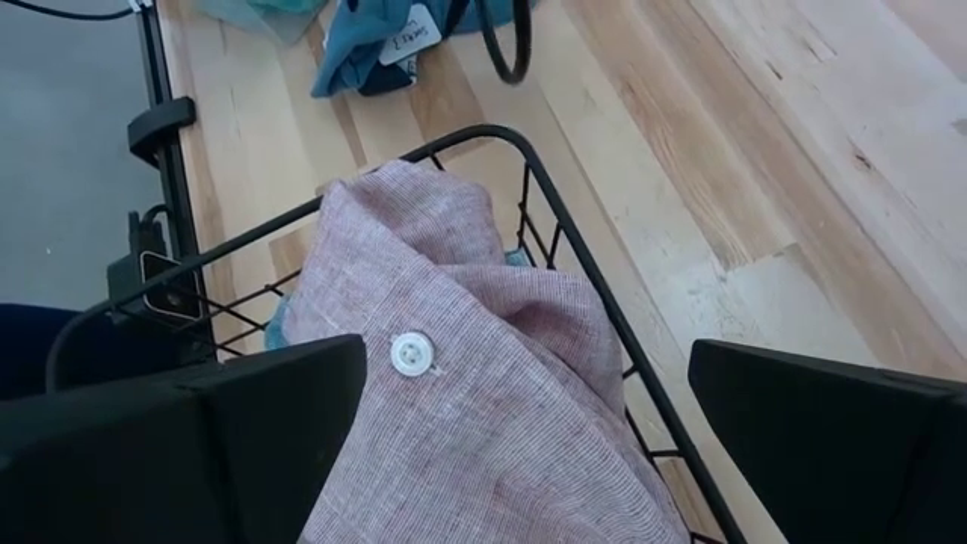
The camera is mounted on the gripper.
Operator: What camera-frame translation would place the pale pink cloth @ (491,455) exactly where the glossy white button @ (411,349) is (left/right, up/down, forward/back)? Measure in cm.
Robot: 2.4 left; 3.3 up; 0.2 back
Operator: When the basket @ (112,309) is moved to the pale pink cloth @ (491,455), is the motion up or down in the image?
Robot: down
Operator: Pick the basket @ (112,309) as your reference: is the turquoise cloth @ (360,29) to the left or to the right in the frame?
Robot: right
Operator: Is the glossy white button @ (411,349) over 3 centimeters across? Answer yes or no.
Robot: no
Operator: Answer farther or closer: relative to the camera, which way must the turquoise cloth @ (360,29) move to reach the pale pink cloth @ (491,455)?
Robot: closer
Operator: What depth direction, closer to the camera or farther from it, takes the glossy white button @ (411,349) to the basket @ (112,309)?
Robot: farther
